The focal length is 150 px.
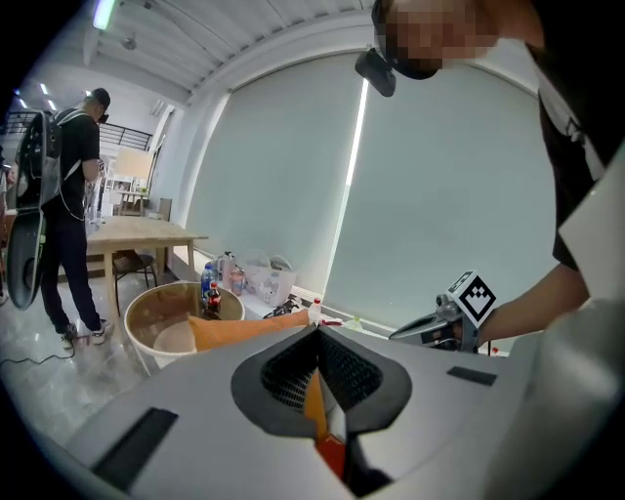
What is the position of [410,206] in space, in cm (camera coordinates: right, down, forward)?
(48.8, -22.0, 65.7)

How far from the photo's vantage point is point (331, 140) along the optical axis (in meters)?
0.797

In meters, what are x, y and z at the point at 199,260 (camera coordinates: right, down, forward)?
(-1.173, 0.107, 1.292)

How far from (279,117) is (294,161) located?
1.610 feet

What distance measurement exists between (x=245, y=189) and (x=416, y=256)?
1.267 meters

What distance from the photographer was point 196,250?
4.634 ft

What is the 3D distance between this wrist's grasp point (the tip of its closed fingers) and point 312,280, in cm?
84.1

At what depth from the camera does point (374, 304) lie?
2.490 ft

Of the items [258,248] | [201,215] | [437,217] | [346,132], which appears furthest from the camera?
[201,215]

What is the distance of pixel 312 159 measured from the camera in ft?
2.810

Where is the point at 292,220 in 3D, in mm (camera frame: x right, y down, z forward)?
(-142, -193, 942)

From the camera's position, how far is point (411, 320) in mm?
682

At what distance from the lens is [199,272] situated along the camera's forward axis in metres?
1.083

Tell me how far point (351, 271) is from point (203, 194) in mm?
1642

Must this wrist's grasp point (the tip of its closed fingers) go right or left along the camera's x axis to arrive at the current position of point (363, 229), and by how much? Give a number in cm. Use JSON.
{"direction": "right", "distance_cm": 25.6}

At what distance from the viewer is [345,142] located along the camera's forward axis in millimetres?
766

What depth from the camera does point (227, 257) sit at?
940 millimetres

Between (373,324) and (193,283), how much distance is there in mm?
1173

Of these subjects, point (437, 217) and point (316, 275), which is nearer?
point (437, 217)

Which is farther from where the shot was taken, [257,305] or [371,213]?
[257,305]

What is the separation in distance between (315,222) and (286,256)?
0.306m

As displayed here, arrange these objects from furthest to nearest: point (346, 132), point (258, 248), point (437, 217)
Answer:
point (258, 248), point (346, 132), point (437, 217)

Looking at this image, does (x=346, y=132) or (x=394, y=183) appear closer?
(x=394, y=183)

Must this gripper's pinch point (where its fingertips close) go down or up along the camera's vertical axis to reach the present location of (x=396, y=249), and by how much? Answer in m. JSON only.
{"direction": "up", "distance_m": 0.055}

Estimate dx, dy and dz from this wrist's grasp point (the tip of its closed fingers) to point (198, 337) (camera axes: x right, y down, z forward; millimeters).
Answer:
(-293, 163, 168)

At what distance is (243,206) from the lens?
1103 mm

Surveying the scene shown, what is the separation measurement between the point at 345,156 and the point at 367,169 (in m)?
0.161
